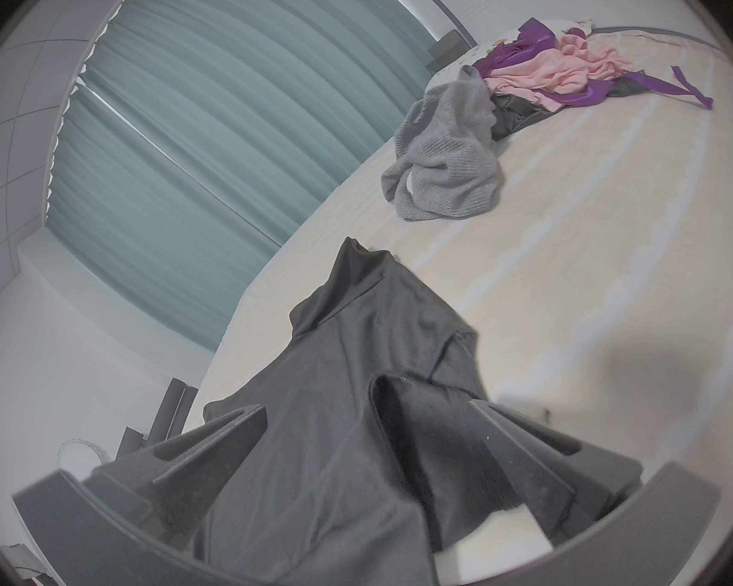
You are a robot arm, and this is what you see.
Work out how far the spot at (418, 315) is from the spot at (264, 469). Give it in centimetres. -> About 24.0 centimetres.
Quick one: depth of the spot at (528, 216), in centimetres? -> About 15.4 centimetres.
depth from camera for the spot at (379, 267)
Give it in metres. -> About 0.254 metres.
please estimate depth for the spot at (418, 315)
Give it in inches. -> About 6.9 inches.
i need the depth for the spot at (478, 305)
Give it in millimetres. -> About 148 millimetres.
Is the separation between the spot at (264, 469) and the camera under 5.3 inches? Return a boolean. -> False
